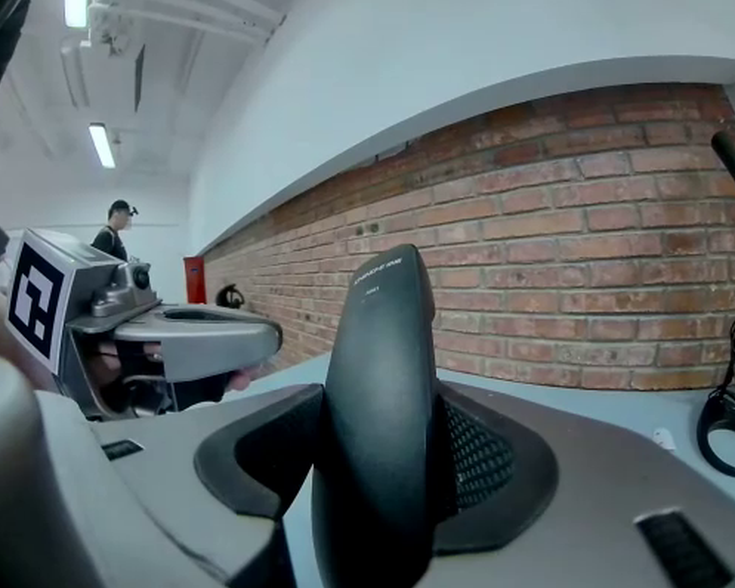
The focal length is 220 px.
How far is the spot at pixel (401, 260) from me, looking through this camera? Measure in mm. Format: JSON

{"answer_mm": 121}

How much distance lies between the spot at pixel (404, 349) and the black handset at pixel (383, 337), point to point? Measure in mm. Format: JSON

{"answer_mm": 11}

Which is closer to the camera if you compare the spot at pixel (496, 466) and the spot at pixel (238, 142)? Format: JSON

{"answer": "spot at pixel (496, 466)"}

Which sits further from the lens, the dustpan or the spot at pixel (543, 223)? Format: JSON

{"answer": null}

